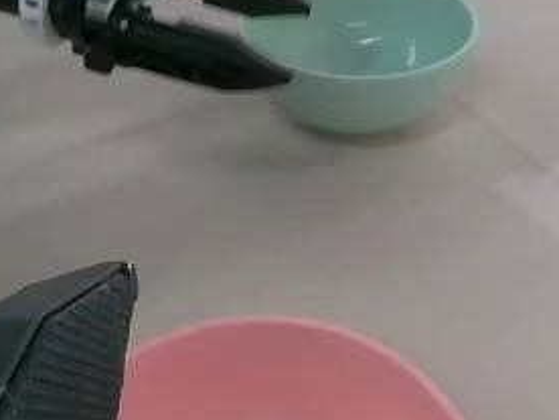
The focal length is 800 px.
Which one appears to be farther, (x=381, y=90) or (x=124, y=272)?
(x=381, y=90)

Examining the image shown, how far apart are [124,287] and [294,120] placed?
0.355m

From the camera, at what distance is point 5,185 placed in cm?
40.5

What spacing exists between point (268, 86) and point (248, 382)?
0.151 metres

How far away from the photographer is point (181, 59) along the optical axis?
14.31 inches

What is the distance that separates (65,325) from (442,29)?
0.435 metres

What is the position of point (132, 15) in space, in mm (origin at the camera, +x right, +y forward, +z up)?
(-65, 355, 86)

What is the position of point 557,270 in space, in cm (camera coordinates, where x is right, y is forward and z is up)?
(12.9, 36.2, -2.8)

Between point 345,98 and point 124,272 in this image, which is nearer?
point 124,272

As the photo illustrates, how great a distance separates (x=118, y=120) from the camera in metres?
0.446

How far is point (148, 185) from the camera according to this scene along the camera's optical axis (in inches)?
15.94

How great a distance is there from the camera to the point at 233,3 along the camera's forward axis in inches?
16.05

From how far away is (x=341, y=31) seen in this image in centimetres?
48.9

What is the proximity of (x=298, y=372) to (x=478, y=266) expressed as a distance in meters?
0.114

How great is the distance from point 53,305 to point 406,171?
1.147ft

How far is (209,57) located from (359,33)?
0.155 meters

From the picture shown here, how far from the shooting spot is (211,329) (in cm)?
28.9

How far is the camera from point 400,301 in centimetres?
34.7

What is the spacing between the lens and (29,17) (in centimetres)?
35.0

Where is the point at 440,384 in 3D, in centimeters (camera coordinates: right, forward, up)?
(6.3, 31.0, -6.8)
